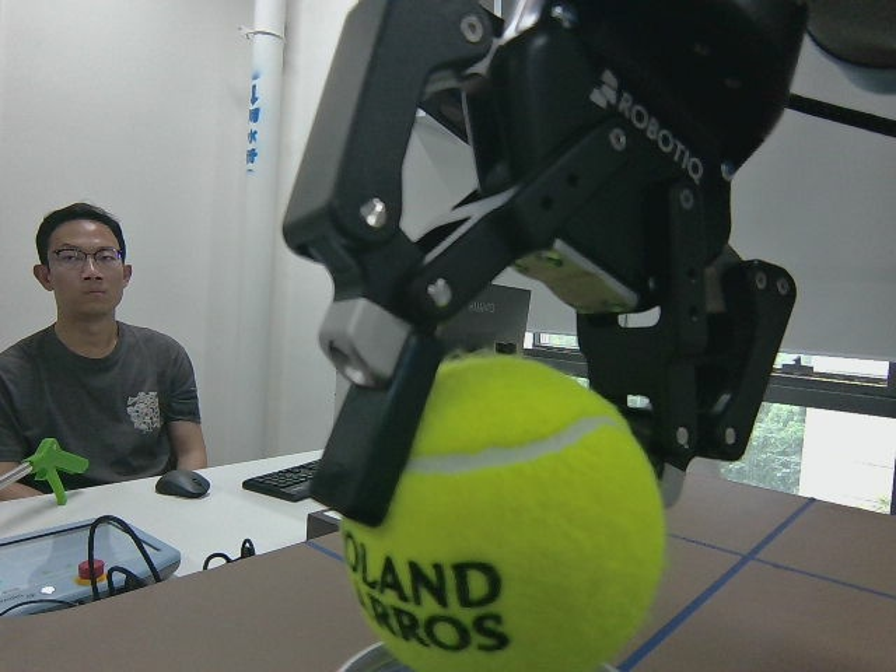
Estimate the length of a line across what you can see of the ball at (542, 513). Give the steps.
Physical span ≈ 5.4 cm
Opposite edges: (388, 513), (662, 513)
Span in the image = 662 - 388 = 274 px
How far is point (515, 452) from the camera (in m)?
0.116
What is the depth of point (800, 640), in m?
0.619
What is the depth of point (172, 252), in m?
2.599
